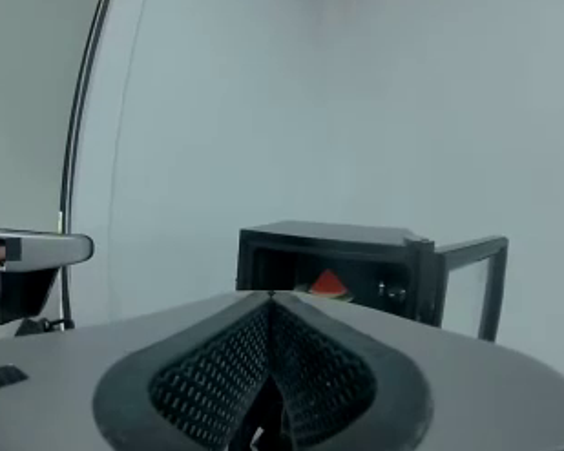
I want to know how far the black fridge @ (387, 241) is from the camera.
[A] 1027 millimeters [B] 510 millimeters
-> [B] 510 millimeters
How far is pixel (92, 196) from where the picture was taken?
[A] 672 millimeters [B] 1420 millimeters
-> [A] 672 millimeters
Let me check the distance from pixel (451, 163) to the black fridge @ (387, 241).
[A] 690 millimeters [B] 1065 millimeters
-> [A] 690 millimeters
Camera-to-pixel (278, 73) range?
[A] 3804 millimeters [B] 573 millimeters [C] 2024 millimeters [D] 1077 millimeters
-> [D] 1077 millimeters
